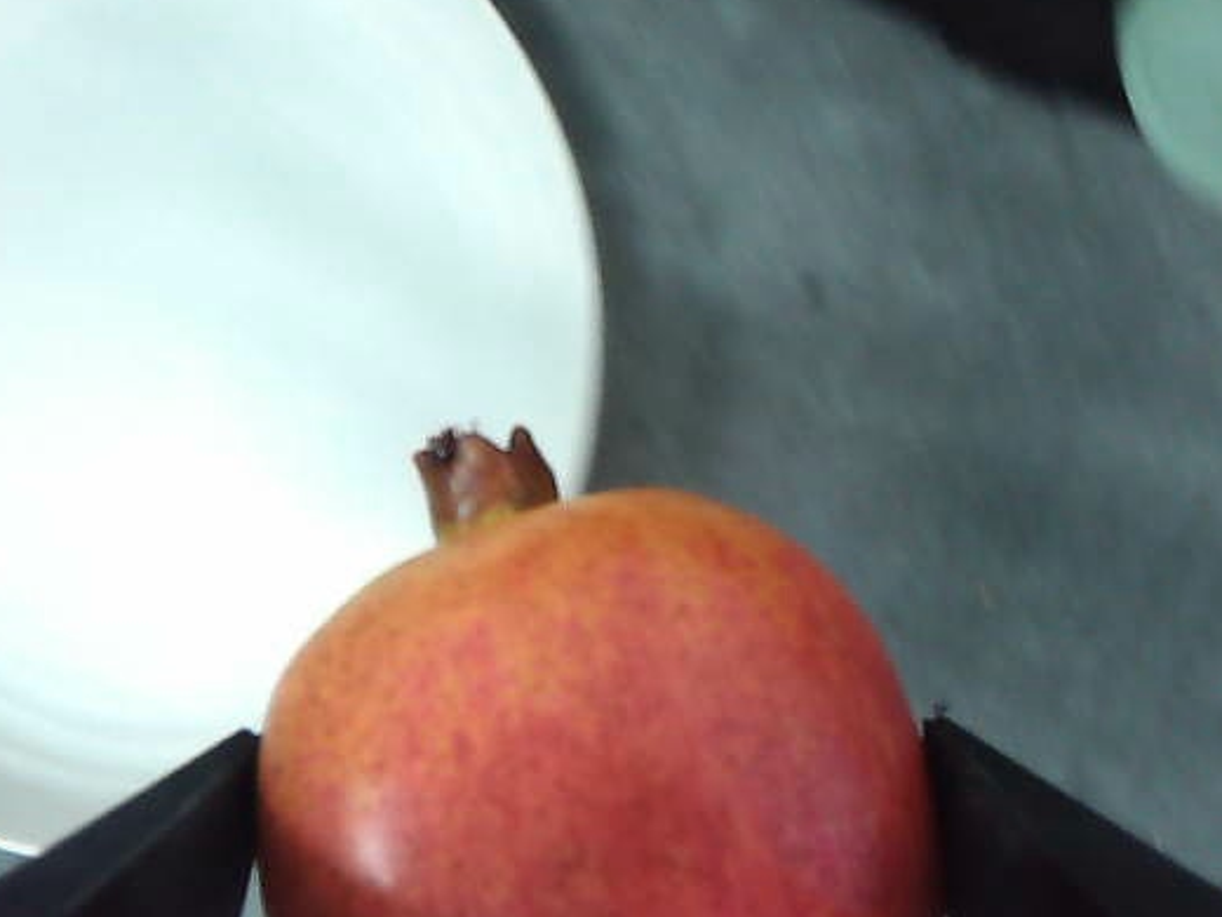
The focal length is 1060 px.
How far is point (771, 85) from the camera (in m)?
0.21
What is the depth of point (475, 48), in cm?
20.2
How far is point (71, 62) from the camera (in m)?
0.23
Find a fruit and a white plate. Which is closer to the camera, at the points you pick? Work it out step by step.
Fruit: at (595, 810), depth ≈ 9.3 cm
White plate: at (198, 226), depth ≈ 22.6 cm
Comparison: 9.3 < 22.6
Answer: fruit
